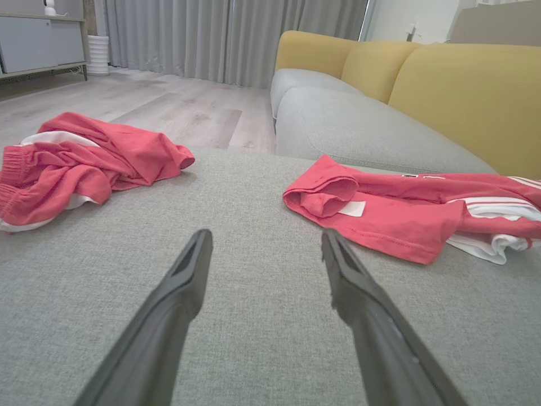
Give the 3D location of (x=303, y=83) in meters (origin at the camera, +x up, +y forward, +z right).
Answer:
(0.715, 1.675, 0.197)

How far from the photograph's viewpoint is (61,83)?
2.296 meters

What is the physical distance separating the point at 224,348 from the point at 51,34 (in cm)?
274.3

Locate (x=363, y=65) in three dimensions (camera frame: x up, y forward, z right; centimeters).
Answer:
(103.0, 209.4, 69.3)

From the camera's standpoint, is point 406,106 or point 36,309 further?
point 406,106

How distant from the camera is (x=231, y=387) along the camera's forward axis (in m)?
0.152

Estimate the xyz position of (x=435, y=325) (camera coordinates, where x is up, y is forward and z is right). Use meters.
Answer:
(-0.093, 0.203, 0.125)

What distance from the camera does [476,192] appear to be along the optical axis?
1.131 ft

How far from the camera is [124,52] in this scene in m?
3.395

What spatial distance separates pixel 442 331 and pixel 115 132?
35.8cm

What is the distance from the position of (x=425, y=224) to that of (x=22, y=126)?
187.6 centimetres

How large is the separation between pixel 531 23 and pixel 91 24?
11.021ft

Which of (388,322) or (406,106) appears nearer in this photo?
(388,322)

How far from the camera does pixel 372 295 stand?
0.071 metres

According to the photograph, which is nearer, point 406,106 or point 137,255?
point 137,255

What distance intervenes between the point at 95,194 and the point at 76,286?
9.8 cm

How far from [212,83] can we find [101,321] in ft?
11.763

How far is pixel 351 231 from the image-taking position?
271mm

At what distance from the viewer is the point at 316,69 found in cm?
267.4

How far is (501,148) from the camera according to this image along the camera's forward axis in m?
0.795

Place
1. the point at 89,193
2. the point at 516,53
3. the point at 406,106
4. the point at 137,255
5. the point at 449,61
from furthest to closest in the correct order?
the point at 406,106 > the point at 449,61 > the point at 516,53 > the point at 89,193 > the point at 137,255

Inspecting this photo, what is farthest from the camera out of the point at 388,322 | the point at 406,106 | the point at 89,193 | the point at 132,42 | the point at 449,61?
the point at 132,42

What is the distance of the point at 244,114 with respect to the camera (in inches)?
88.96
